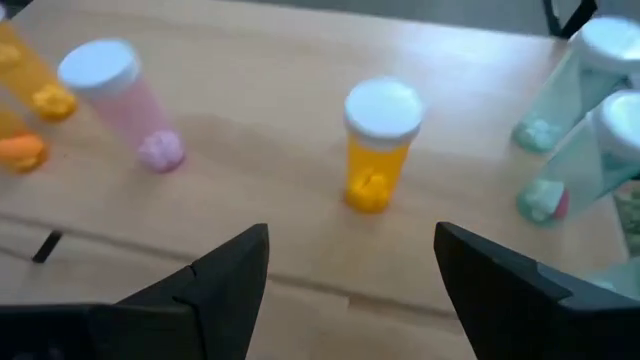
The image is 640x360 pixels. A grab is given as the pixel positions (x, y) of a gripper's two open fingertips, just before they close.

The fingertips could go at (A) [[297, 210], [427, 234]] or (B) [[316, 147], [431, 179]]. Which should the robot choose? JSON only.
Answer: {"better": "B", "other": "slips"}

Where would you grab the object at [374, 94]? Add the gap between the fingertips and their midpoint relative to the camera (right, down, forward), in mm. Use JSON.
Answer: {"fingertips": [[315, 150], [432, 171]], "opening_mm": 47, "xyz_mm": [18, -8, 131]}

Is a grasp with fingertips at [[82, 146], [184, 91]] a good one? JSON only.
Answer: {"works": true}

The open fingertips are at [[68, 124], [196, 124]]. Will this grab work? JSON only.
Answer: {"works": true}

